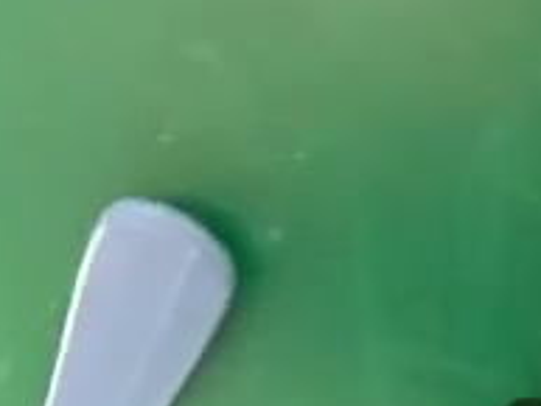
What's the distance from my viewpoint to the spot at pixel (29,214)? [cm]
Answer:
12.0 cm.
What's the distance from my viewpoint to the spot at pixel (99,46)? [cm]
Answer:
11.3 cm.
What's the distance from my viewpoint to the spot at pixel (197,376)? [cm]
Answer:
11.6 cm.
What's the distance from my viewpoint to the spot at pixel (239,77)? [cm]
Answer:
10.8 cm.
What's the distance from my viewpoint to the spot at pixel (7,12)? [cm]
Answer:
11.7 cm.
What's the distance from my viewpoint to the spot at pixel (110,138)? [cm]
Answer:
11.5 cm.
